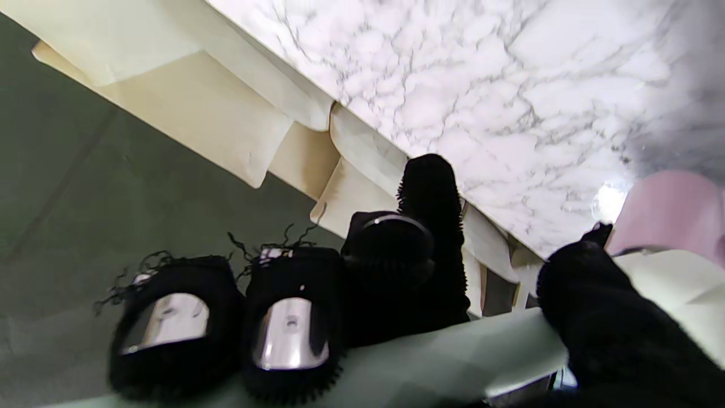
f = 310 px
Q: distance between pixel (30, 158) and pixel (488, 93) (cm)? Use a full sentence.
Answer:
The direct distance between pixel (30, 158) and pixel (488, 93) works out to 55.3cm.
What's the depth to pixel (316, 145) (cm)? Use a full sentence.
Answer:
From the lens, pixel (316, 145) is about 62.3cm away.
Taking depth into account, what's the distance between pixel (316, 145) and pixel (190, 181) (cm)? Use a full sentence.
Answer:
The distance of pixel (316, 145) from pixel (190, 181) is about 24.2cm.
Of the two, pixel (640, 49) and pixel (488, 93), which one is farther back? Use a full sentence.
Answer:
Between pixel (640, 49) and pixel (488, 93), the greater distance from the camera belongs to pixel (488, 93).
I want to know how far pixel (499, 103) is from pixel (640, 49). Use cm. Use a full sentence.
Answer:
In the real scene, pixel (499, 103) and pixel (640, 49) are separated by 12.9cm, point to point.
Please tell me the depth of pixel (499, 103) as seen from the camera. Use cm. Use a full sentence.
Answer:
Pixel (499, 103) is at a depth of 35.1cm.
